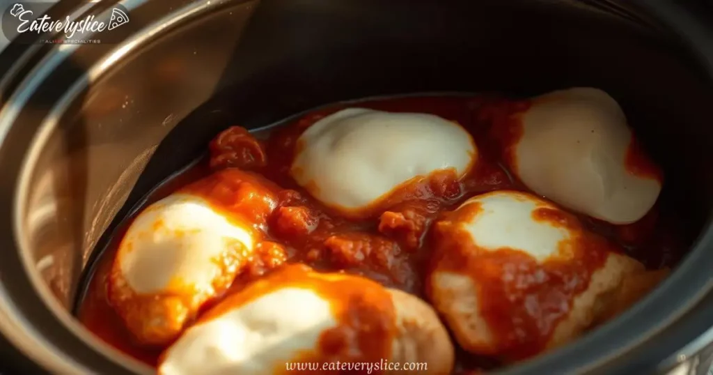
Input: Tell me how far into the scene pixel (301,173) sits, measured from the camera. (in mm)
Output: around 570 millimetres
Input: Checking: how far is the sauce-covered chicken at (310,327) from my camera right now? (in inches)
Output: around 18.3 inches
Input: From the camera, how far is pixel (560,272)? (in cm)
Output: around 48.4 centimetres
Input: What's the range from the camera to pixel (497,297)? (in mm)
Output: around 476 millimetres
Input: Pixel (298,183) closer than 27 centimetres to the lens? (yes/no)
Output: no
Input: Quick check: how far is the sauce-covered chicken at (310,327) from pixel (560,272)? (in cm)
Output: around 11.3 centimetres
